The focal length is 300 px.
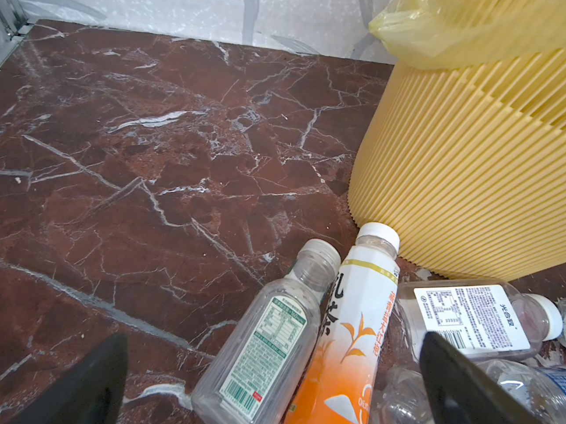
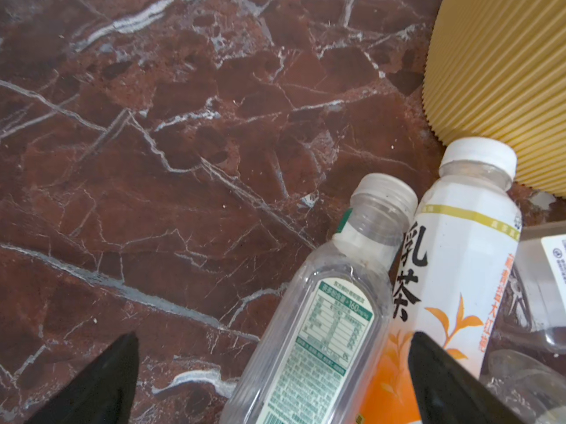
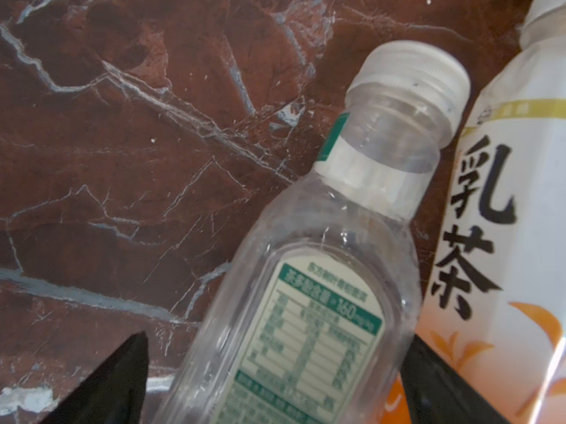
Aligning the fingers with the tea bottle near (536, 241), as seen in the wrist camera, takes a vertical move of 3.8 cm up.
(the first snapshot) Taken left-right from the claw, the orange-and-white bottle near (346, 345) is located 5.7 cm to the right.
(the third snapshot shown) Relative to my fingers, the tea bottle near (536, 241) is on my right.
